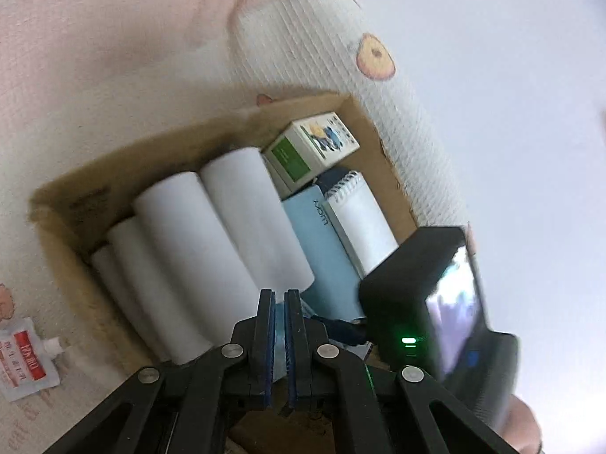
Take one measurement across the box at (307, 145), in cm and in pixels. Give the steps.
Physical span ≈ 5.5 cm
Opposite edges: (291, 121), (324, 170)
Span in the image = √((324 - 291)² + (170 - 121)²) = 59 px
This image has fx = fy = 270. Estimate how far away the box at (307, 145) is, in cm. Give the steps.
Distance from the camera = focal length · physical span / span in the image = 270 · 5.5 / 59 = 25.2 cm
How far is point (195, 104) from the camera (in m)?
0.336
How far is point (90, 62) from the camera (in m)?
0.222
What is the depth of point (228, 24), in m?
0.305
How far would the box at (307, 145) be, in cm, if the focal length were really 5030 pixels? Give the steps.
Distance from the camera = focal length · physical span / span in the image = 5030 · 5.5 / 59 = 468.9 cm
